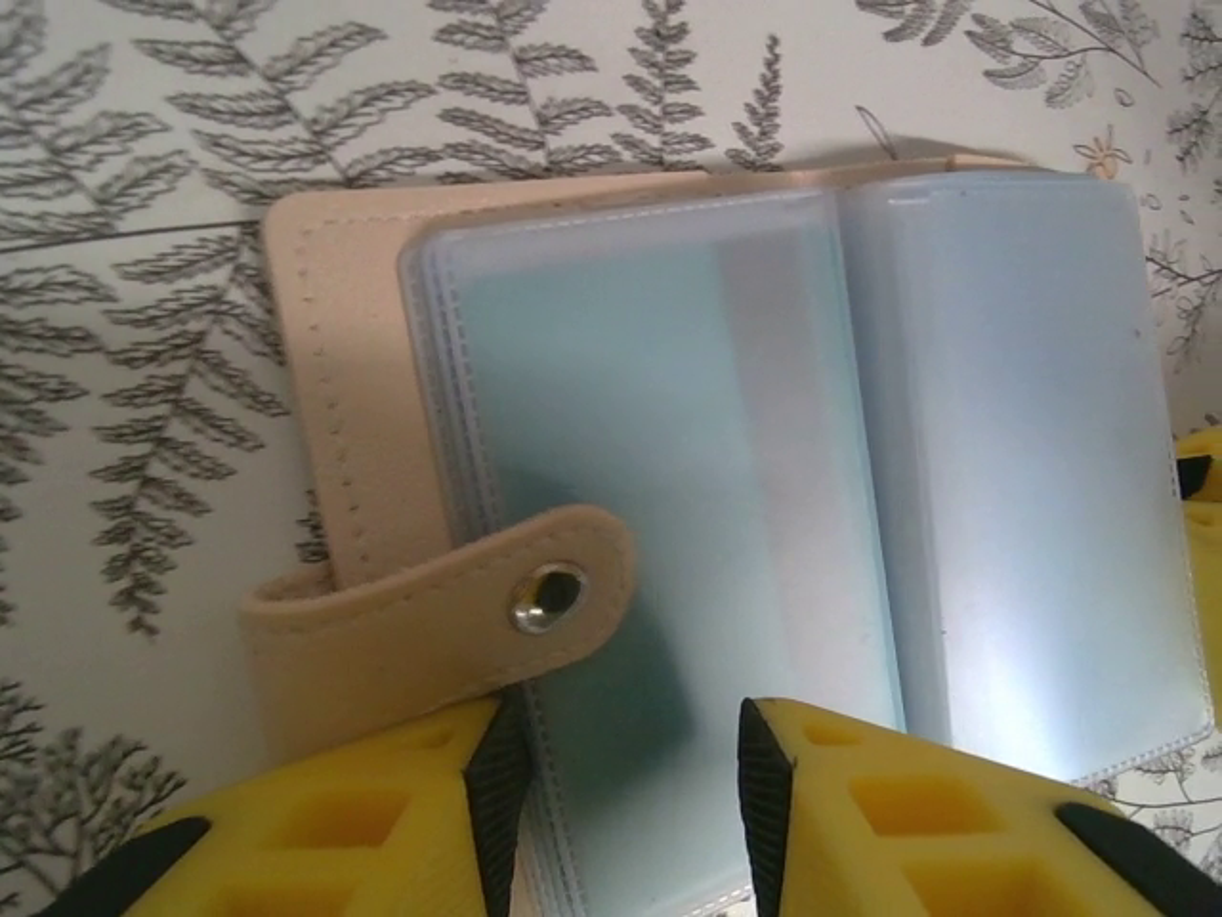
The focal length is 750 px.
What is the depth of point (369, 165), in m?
0.088
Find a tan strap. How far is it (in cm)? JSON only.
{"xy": [358, 660], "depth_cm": 8.1}
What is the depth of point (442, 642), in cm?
8.3
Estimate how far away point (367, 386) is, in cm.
8.6
